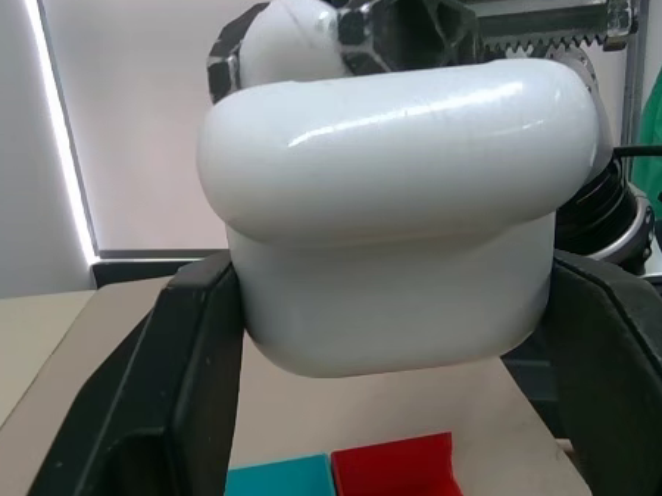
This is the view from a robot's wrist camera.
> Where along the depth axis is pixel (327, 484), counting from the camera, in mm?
321 millimetres
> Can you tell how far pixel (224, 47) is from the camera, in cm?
9.1 centimetres
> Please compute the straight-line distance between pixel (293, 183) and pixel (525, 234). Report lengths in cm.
3.6 centimetres
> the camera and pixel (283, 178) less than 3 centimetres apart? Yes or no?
no
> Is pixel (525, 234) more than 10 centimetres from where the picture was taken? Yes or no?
no
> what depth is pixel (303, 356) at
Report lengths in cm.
9.2 centimetres
